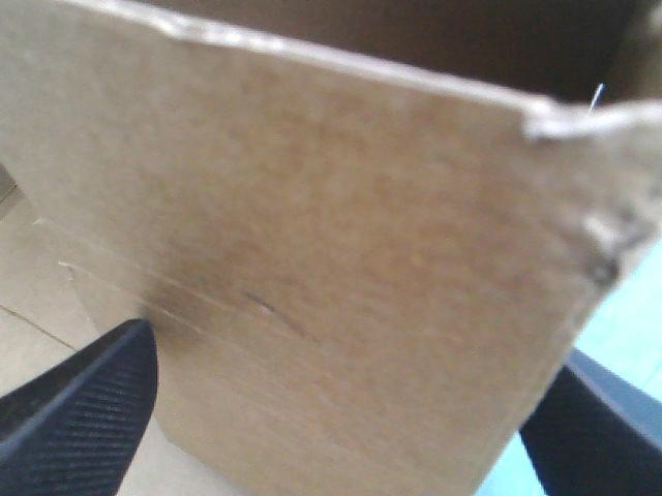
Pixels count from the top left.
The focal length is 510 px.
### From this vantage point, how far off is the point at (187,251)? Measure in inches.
3.7in.

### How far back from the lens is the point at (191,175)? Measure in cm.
8.0cm.

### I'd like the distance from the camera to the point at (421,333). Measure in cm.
About 8.0cm.

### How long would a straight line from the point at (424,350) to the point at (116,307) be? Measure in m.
Around 0.083m.

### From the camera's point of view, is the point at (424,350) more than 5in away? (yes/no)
no

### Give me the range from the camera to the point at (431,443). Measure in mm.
Looks like 102mm.

